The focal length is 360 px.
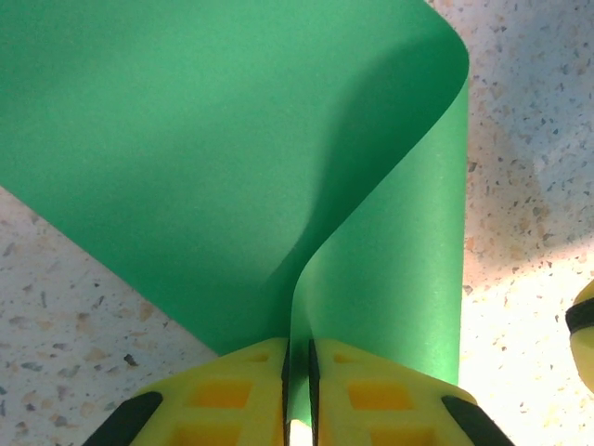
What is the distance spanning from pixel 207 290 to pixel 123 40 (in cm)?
5.9

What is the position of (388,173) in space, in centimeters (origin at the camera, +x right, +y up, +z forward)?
(2.4, 1.3, 9.7)

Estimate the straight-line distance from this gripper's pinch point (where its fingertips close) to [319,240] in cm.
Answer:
3.0

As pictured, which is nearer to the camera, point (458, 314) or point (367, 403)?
point (367, 403)

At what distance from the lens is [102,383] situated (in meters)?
0.084

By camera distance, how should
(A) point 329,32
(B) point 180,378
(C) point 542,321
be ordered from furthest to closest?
(C) point 542,321 → (A) point 329,32 → (B) point 180,378

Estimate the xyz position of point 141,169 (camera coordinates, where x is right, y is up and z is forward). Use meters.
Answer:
(-0.035, 0.012, 0.081)

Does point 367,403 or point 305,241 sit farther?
point 305,241

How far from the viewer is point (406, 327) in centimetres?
10.1

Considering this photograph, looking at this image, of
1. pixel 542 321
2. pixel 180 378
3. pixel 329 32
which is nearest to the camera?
pixel 180 378

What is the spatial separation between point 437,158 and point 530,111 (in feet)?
0.118

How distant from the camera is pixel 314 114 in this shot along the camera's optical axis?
9.0 centimetres

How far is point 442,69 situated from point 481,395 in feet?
0.327

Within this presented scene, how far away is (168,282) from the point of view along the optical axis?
0.085 m

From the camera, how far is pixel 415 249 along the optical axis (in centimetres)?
9.9

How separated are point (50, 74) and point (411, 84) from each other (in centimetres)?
8.5

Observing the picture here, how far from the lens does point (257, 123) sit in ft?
0.285

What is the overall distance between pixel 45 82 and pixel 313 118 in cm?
5.9

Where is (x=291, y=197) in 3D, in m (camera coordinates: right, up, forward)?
(-0.001, 0.006, 0.091)

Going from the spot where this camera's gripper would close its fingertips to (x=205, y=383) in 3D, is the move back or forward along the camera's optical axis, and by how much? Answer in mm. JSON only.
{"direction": "back", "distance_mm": 24}

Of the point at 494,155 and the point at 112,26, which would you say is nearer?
the point at 112,26

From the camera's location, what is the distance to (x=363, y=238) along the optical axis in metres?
0.096

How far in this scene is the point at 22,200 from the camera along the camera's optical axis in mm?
75

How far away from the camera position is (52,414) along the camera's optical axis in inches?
3.23

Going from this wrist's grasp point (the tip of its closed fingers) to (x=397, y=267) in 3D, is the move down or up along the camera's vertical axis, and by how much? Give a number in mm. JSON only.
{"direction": "up", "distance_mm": 22}

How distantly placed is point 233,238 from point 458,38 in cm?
8.0

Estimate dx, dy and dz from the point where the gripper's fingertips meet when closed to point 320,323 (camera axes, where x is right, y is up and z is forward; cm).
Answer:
(0.5, 0.7, 0.3)
